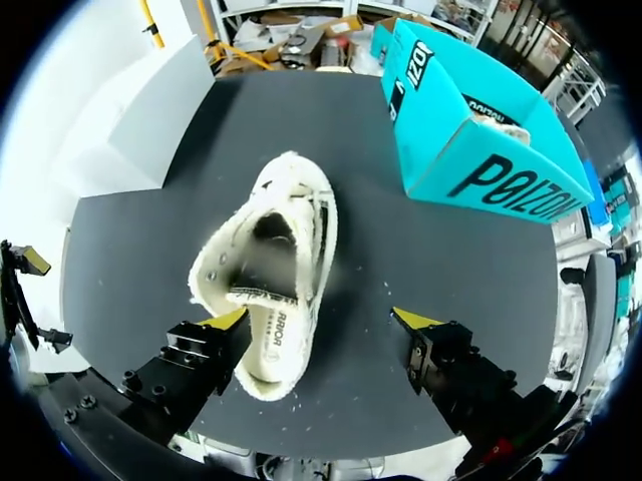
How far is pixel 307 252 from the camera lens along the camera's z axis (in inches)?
6.26

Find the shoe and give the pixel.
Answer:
(266, 287)

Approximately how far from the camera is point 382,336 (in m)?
0.219

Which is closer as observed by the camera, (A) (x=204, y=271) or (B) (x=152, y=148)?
(A) (x=204, y=271)

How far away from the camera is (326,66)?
118.1cm

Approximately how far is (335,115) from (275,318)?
0.305 m

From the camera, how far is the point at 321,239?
8.14 inches

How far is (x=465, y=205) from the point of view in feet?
0.844

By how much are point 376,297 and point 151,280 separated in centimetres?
30.6

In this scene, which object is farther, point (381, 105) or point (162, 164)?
point (381, 105)

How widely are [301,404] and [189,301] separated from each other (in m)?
0.189

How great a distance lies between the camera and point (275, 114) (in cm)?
30.3

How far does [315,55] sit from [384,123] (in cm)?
143.1

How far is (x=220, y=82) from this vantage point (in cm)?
33.7

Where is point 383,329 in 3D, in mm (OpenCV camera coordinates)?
(71, 105, 221)

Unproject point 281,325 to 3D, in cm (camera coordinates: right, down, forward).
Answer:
(-4.1, 8.8, 19.8)

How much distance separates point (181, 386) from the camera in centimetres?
4.3

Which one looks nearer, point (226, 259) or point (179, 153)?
point (226, 259)
